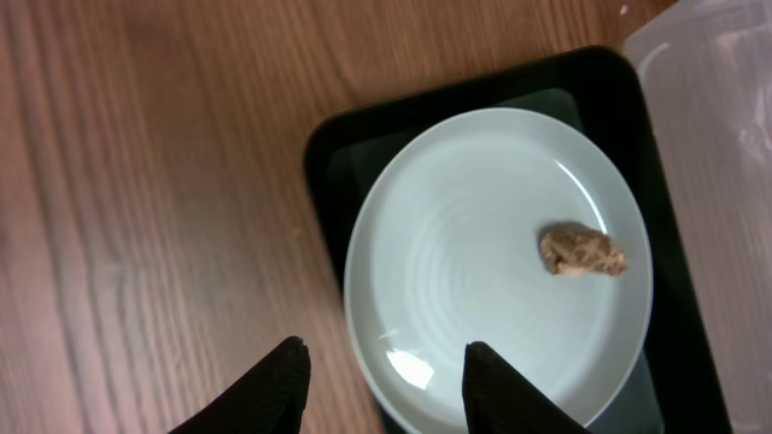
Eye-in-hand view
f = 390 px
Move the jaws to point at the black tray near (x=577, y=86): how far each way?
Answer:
Right: 11.8 centimetres; up: 3.9 centimetres
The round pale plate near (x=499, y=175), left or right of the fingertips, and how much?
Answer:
Right: 6.9 centimetres
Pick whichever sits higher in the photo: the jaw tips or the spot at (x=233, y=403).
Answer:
The jaw tips
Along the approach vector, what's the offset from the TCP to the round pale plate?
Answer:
Roughly 15.5 centimetres
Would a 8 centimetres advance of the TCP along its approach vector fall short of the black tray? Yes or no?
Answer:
Yes
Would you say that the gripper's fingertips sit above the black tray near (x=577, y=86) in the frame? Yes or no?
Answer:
No
